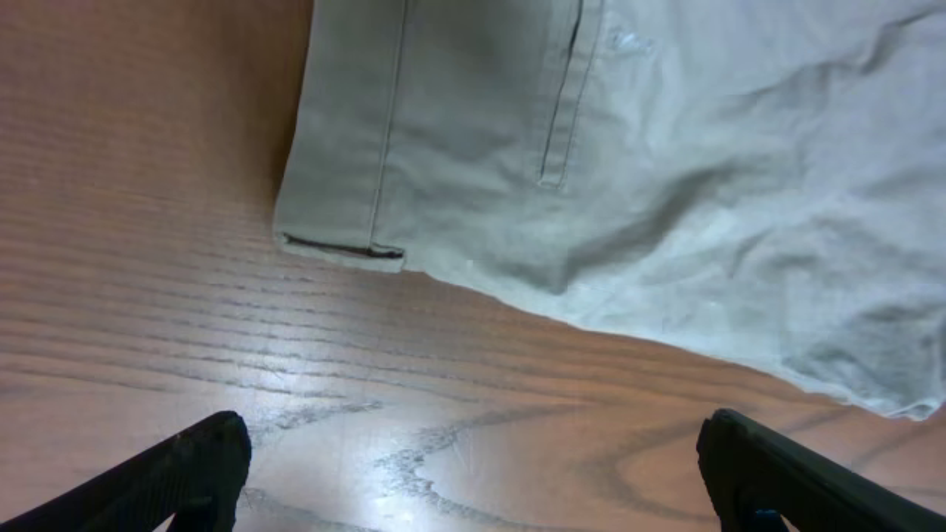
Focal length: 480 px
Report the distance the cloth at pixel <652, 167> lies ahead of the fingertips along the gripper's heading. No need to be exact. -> 7 in
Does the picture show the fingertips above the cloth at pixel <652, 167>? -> No
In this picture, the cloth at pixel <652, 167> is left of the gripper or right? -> Right
